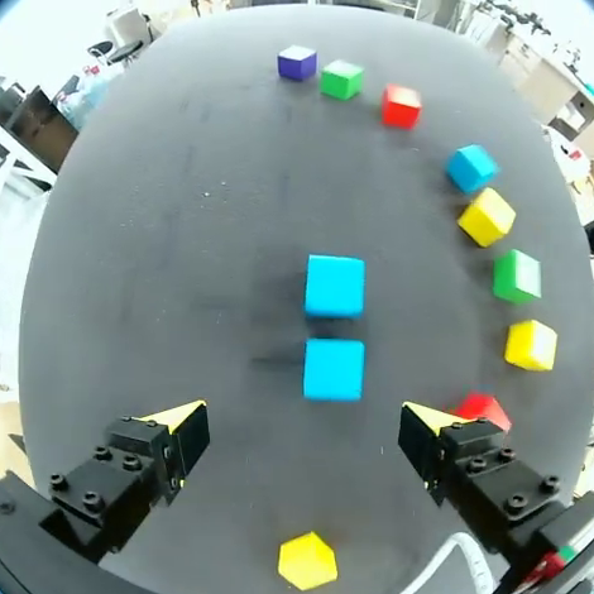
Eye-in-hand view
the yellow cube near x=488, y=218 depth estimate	15 cm
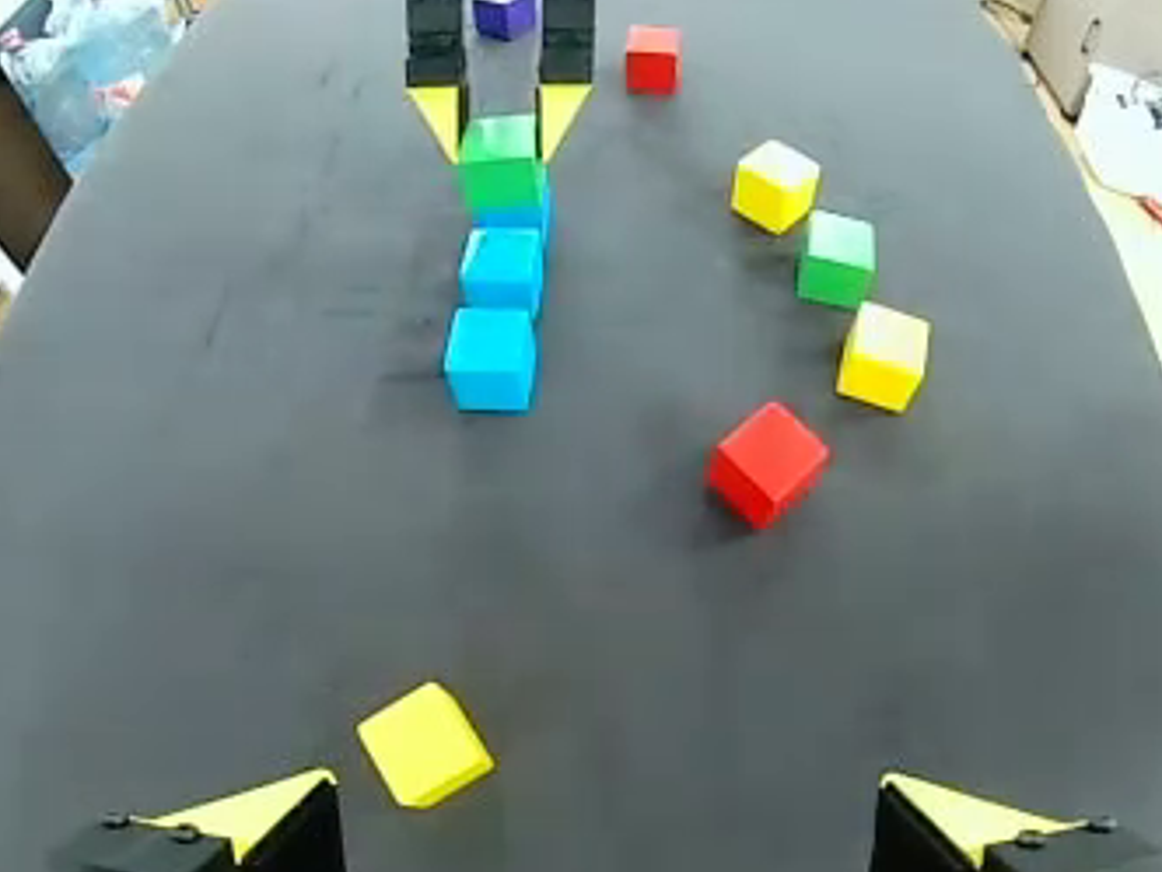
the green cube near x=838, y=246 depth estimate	30 cm
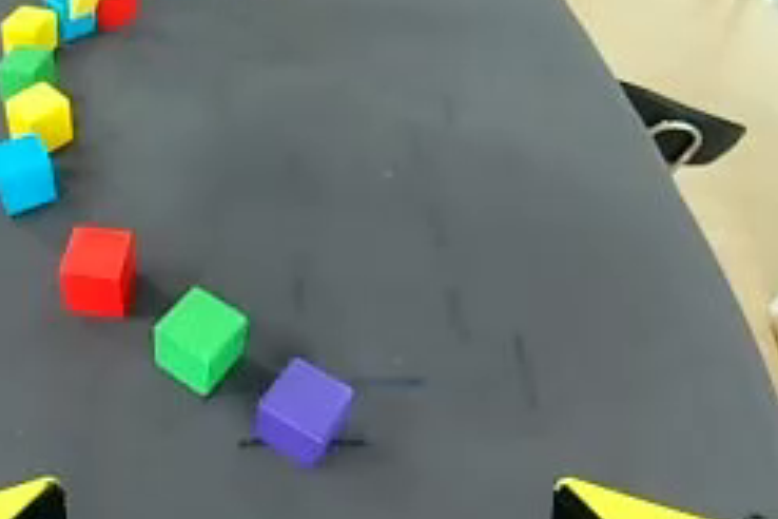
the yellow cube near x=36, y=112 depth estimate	36 cm
